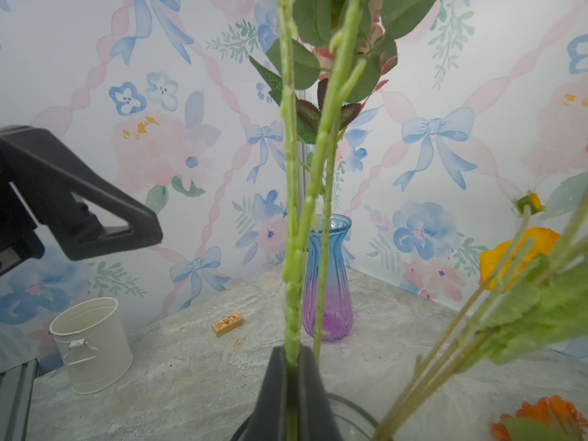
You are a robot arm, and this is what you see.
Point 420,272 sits 63.4cm from the camera.
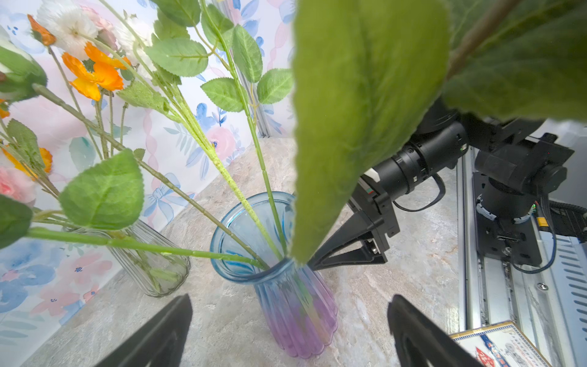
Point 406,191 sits 21.5cm from the camera.
